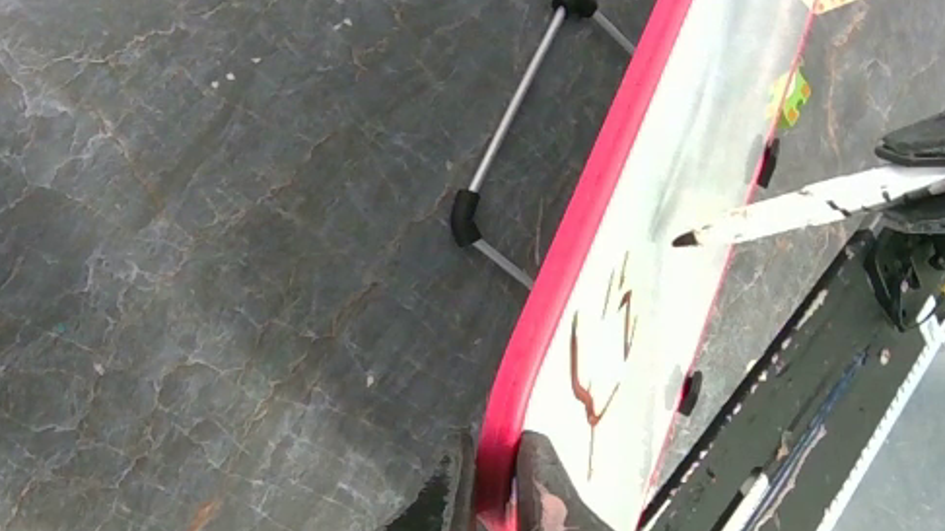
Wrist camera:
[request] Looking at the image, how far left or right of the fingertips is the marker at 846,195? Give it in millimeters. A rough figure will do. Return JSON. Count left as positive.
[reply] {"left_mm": -85}
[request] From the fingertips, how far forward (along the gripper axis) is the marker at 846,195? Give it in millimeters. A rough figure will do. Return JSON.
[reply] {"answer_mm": 76}
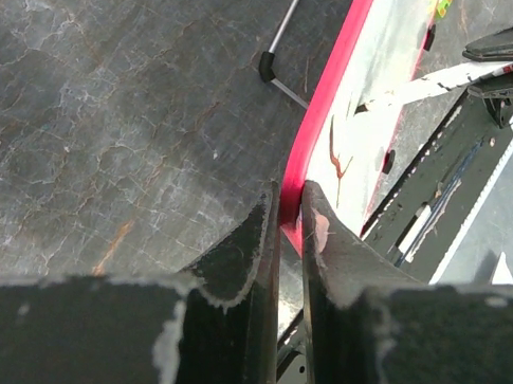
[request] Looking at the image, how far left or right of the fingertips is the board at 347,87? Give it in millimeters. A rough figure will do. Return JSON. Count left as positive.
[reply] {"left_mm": -19}
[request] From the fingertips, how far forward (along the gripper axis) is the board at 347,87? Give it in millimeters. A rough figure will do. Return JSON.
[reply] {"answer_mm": 31}
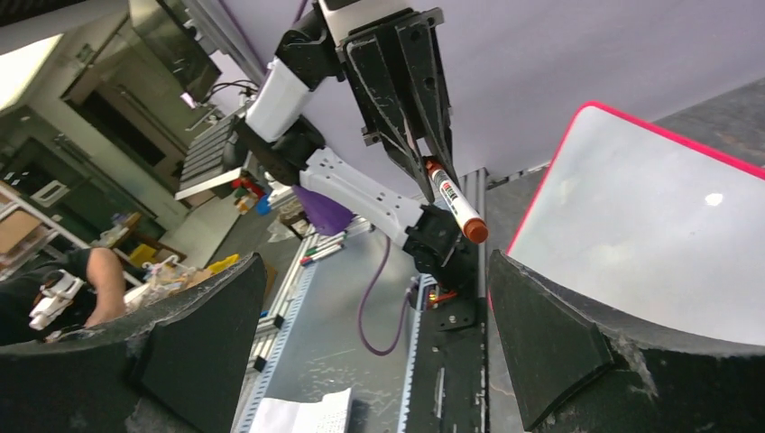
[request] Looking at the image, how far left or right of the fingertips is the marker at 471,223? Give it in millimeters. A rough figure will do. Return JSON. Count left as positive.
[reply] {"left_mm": -43}
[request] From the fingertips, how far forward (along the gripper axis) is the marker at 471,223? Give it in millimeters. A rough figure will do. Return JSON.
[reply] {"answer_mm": 29}
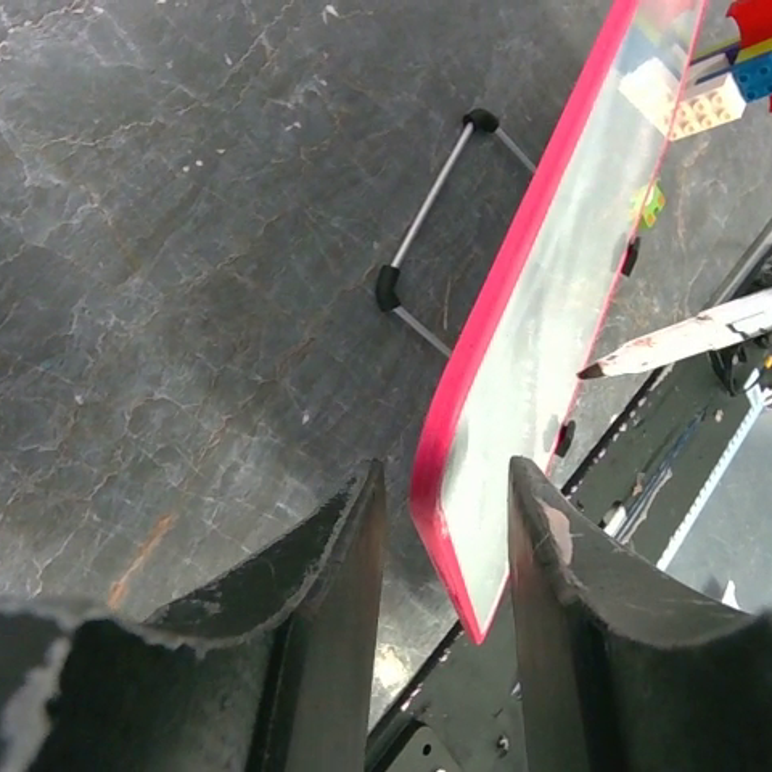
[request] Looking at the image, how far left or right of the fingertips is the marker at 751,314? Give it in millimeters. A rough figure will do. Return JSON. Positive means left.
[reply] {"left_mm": -73}
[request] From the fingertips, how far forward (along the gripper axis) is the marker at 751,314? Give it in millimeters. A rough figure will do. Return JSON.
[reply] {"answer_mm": 37}
